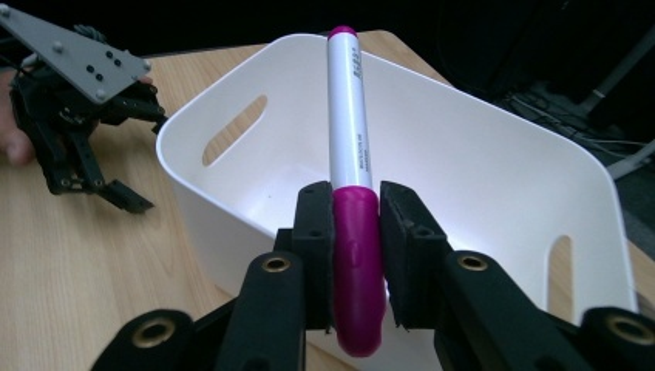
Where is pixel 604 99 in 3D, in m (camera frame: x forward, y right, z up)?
(1.762, 1.471, 0.454)

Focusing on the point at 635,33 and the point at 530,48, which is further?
the point at 635,33

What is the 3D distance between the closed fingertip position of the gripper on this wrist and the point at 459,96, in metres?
0.19

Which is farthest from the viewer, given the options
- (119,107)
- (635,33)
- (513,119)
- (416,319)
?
(635,33)

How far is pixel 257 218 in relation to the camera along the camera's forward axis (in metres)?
0.32

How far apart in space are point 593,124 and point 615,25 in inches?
19.33

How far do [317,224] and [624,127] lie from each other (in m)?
2.33

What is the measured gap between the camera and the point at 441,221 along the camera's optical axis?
1.134 ft

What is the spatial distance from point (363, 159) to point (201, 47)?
5.373 feet

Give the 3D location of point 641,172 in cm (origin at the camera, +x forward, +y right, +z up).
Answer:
(164.6, 155.4, 6.5)

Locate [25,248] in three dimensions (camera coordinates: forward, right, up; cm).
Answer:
(27.1, -24.5, -5.1)

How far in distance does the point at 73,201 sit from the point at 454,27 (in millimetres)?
1610

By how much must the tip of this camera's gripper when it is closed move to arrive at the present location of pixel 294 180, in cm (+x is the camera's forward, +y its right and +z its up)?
(24.1, -4.3, 1.2)

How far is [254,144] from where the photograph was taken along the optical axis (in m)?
0.29

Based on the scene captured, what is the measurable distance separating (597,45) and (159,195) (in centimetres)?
223.3

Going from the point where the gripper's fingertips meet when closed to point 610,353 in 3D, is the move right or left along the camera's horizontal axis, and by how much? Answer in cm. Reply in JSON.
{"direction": "right", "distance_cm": 3.4}

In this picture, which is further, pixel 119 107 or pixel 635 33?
pixel 635 33

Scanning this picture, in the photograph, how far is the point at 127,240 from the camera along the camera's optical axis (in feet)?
0.96

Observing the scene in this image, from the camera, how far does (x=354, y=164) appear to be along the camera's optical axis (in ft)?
0.34

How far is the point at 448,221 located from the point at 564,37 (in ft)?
6.04

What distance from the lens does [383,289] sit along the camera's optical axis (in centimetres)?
8.7

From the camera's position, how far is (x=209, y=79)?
44.7 centimetres

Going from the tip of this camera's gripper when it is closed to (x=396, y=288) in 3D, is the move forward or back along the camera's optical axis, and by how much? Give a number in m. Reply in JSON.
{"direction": "back", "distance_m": 0.034}

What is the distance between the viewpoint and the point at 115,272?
0.895 feet

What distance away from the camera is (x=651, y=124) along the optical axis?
5.473 ft

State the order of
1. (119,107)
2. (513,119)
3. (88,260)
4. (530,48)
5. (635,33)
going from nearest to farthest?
(513,119) → (88,260) → (119,107) → (530,48) → (635,33)

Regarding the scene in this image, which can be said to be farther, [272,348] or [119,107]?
[119,107]
